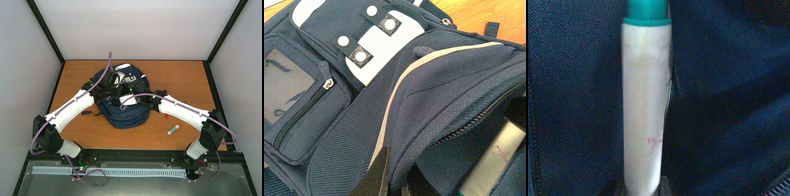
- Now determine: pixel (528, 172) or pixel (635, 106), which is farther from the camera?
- Pixel (528, 172)
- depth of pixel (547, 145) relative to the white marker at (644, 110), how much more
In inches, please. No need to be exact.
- 1 inch
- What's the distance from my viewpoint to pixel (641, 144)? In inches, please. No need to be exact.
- 3 inches
